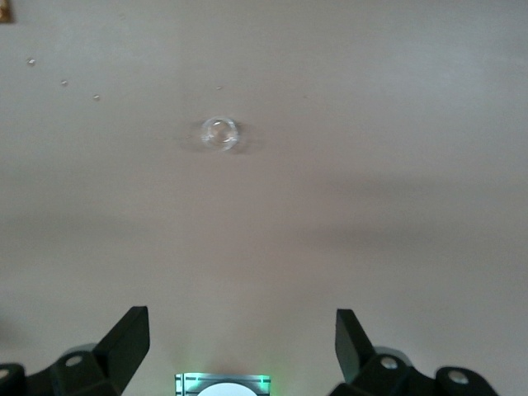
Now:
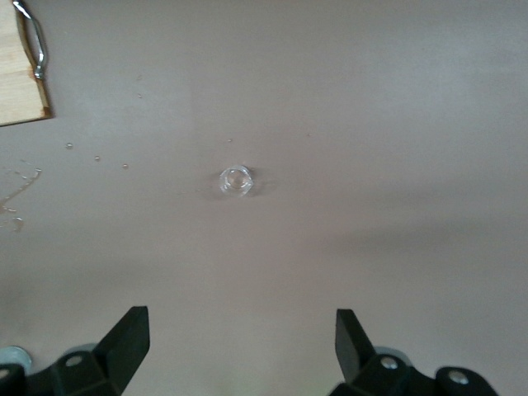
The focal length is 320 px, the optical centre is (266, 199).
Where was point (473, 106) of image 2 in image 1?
[481, 95]
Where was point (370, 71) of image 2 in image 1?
[384, 36]
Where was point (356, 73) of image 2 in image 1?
[368, 35]
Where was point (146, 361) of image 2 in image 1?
[98, 311]
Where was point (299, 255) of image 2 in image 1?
[274, 223]
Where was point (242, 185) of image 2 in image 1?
[226, 139]
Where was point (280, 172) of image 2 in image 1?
[268, 132]
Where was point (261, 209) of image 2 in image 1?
[243, 169]
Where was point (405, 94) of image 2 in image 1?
[415, 69]
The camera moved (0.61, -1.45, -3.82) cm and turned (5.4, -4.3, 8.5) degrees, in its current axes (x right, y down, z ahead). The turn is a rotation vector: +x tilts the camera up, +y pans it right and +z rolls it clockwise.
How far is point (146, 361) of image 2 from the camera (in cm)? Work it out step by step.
Match in image 1: (98, 311)
Lens distortion: small
Corrected for the turn = (98, 311) rotated by (-5.4, 4.3, -8.5) degrees = (142, 364)
Disparity in x = 142 - 146 = -4 px, too small to triangulate
Depth by eye ≈ 63.3 cm
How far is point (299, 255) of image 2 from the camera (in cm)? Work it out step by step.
Match in image 1: (274, 223)
Lens distortion: small
Corrected for the turn = (274, 223) rotated by (-5.4, 4.3, -8.5) degrees = (304, 250)
Disparity in x = 304 - 299 = 5 px, too small to triangulate
Depth by eye ≈ 58.5 cm
